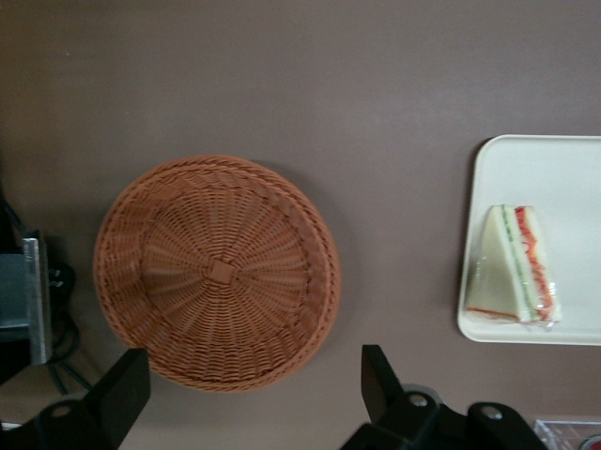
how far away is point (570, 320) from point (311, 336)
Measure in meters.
0.344m.
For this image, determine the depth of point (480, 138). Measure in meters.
0.435m.
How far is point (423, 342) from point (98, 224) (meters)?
0.462m.
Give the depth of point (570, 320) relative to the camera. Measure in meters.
0.477m.
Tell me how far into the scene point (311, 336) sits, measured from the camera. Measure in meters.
0.440m.
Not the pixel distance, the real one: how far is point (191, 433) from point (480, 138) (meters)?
0.569m.
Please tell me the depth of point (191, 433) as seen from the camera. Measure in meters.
0.536m.
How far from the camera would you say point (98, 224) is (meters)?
0.475m.
